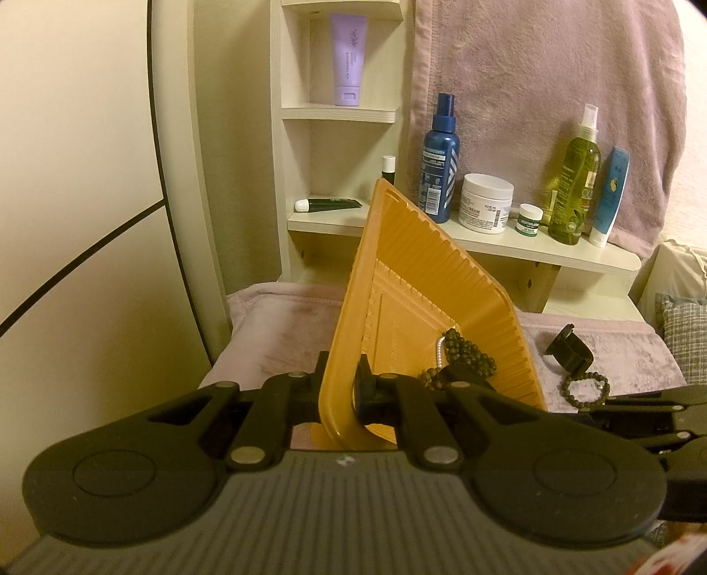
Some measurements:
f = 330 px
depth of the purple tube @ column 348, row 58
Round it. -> About 29 centimeters
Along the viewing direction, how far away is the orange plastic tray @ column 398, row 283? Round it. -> About 34 centimeters
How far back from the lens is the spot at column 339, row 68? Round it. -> About 30 centimeters
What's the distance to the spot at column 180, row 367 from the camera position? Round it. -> About 55 centimeters
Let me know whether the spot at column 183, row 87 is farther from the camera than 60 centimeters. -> Nope
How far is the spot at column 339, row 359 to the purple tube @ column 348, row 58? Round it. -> About 32 centimeters
